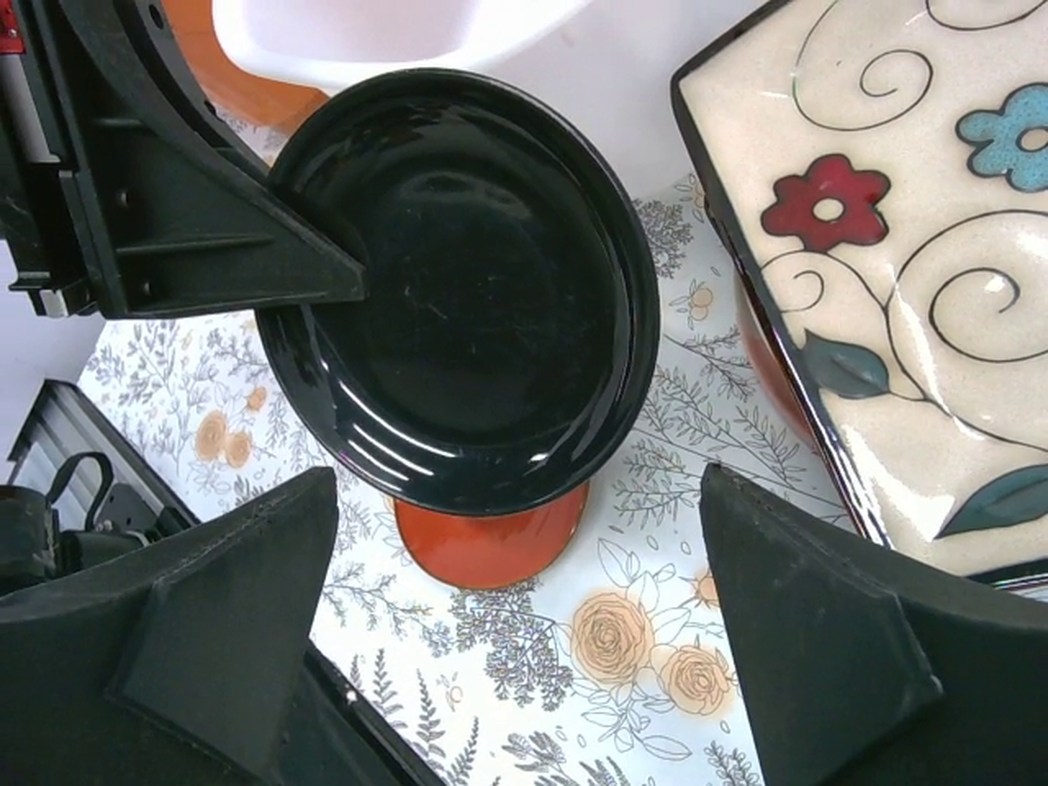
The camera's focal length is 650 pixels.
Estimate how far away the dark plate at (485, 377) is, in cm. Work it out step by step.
Real size ≈ 14.5 cm
Edges: (443, 511), (479, 75)
Apparent size = √((479 - 443)² + (511 - 75)²) = 437 px
Distance from the camera = focal length · real size / apparent size = 650 · 14.5 / 437 = 21.6 cm
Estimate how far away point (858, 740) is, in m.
0.08
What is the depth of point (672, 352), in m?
0.31
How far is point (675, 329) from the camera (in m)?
0.31
